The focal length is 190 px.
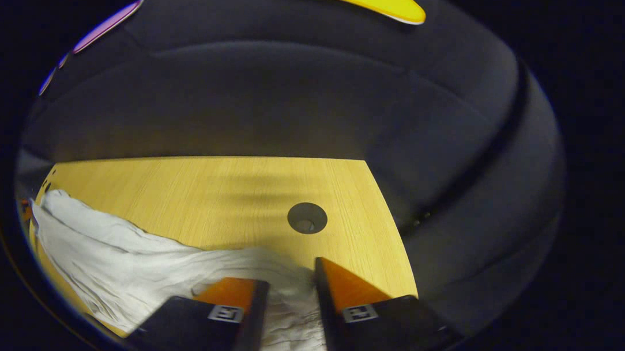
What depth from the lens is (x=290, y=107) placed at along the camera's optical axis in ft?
0.879

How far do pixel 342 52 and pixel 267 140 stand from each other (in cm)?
21.1

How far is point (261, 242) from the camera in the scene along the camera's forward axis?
216 mm

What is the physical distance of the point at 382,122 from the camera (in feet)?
1.019

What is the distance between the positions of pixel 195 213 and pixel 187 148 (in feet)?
0.533

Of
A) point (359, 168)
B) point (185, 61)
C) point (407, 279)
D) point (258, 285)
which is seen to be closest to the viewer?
point (258, 285)

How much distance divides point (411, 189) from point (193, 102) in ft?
1.590

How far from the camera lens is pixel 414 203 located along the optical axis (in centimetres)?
41.1

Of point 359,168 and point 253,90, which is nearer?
point 253,90

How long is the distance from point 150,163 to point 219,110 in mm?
218

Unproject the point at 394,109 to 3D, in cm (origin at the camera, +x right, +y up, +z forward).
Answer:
(14.9, 13.3, 28.6)

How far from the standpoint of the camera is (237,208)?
25.2cm

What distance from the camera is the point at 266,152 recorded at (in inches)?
13.58

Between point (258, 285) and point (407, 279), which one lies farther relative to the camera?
point (407, 279)

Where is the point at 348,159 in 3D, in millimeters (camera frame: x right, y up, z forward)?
(81, 42, 405)

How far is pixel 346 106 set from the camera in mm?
279

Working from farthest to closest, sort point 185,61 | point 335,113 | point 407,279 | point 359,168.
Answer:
point 359,168, point 335,113, point 407,279, point 185,61

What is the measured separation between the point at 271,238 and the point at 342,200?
0.143 meters

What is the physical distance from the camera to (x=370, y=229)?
0.272m

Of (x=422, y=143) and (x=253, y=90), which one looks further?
(x=422, y=143)

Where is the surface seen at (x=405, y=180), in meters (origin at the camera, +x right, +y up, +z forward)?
(0.217, -0.011, 0.393)

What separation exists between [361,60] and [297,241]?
0.988 ft

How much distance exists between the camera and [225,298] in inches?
2.69
